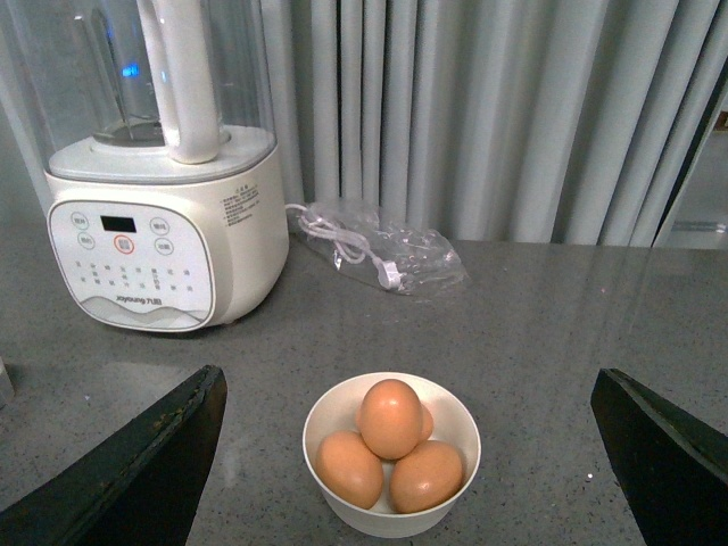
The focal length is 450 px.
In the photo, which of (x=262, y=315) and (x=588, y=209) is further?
(x=588, y=209)

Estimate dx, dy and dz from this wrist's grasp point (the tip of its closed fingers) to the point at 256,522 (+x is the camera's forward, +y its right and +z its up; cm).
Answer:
(19.8, -8.0, -13.9)

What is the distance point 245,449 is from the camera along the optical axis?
1.140 ft

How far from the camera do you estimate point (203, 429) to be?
90 millimetres

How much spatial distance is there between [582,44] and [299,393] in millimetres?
510

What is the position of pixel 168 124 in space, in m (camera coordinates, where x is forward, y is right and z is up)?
(0.383, -0.167, 0.132)

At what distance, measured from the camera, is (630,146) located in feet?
1.983

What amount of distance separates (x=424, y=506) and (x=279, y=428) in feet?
0.460

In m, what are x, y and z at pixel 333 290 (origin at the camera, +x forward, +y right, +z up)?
(0.546, -0.037, -0.014)

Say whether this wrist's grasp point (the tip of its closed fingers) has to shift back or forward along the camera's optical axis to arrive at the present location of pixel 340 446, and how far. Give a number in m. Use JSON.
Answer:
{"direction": "forward", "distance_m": 0.204}

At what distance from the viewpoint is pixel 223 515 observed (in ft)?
0.991

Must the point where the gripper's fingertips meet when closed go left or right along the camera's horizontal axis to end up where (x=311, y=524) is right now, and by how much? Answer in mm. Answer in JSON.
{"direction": "left", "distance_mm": 43}

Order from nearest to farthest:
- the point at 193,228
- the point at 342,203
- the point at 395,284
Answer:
1. the point at 193,228
2. the point at 395,284
3. the point at 342,203

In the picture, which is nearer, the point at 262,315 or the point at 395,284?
the point at 262,315

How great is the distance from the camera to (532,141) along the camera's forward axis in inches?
24.48

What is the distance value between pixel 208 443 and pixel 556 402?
1.215 ft

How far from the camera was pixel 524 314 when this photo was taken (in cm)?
51.2

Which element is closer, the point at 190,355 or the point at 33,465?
the point at 33,465

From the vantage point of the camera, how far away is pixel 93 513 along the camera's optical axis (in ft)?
0.199

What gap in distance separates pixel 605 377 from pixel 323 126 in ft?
1.819

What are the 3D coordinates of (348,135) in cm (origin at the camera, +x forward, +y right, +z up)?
(59.8, -2.1, 18.9)

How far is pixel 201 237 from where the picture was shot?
1.253 feet

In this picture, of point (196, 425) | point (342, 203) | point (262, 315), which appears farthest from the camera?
point (342, 203)

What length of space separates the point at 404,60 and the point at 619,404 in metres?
0.537

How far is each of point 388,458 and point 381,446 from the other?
0.015 metres

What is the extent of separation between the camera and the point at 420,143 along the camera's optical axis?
608 millimetres

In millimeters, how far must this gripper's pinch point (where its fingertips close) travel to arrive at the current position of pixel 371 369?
333
